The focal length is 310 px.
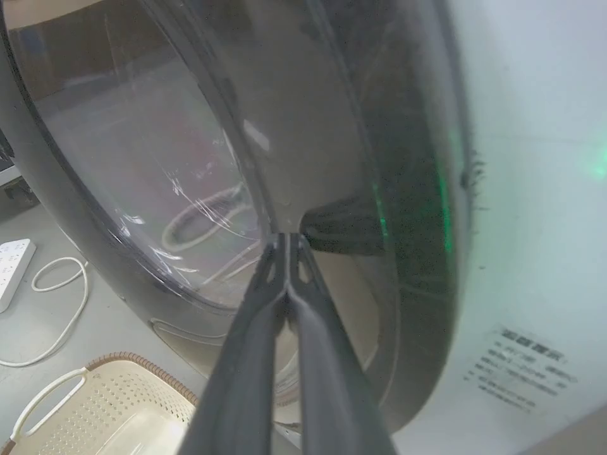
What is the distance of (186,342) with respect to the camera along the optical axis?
32.8 centimetres

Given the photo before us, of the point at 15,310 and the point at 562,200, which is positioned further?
the point at 15,310

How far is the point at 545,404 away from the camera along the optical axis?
132 mm

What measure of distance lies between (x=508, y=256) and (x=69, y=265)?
1003 millimetres

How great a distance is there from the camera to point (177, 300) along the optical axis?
33.3cm

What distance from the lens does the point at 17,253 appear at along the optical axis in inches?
31.55

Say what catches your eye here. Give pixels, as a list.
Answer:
- door (132, 157)

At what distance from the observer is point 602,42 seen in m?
0.066

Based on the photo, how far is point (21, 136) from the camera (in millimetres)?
305

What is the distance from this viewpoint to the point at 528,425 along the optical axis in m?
0.146

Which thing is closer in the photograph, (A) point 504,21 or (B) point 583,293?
(A) point 504,21

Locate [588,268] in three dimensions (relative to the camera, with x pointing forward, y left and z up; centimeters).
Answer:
(9.4, -8.4, -1.2)

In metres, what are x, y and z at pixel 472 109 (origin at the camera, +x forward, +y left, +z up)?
(0.088, -0.047, 0.033)

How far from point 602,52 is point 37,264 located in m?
1.108

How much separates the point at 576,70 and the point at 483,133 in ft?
0.079

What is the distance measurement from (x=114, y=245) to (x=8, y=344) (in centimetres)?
57.1

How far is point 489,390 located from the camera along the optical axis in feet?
0.483

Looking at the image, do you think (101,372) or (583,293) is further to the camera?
(101,372)
